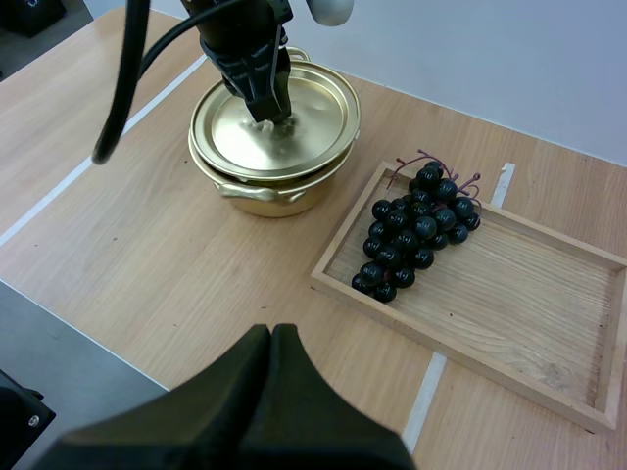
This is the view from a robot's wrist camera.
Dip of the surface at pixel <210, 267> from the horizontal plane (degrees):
0
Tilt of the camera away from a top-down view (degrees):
31
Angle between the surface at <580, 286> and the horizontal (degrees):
0
